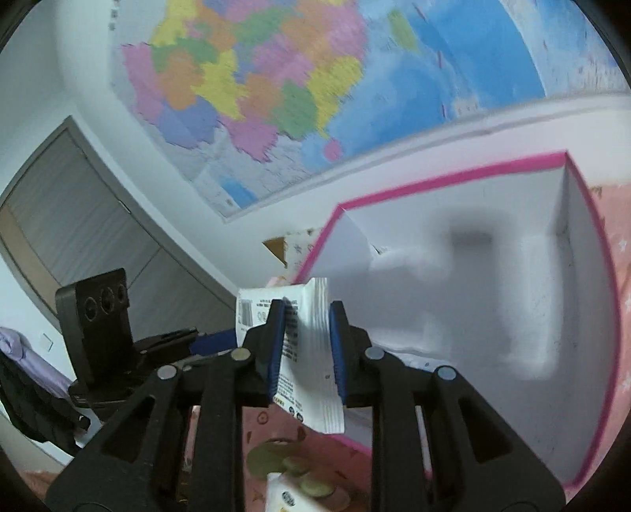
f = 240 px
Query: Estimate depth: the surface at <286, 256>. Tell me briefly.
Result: Somewhere near 49.1 cm.
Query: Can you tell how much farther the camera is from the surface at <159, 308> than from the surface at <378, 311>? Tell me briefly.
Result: Approximately 85.0 cm.
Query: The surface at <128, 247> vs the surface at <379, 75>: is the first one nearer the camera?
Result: No
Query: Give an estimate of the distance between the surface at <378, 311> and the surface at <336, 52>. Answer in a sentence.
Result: The distance is about 29.3 cm.
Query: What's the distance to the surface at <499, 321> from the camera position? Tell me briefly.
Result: 16.4 cm from the camera.
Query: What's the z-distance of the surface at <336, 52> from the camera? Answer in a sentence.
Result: It's about 18.4 cm away.
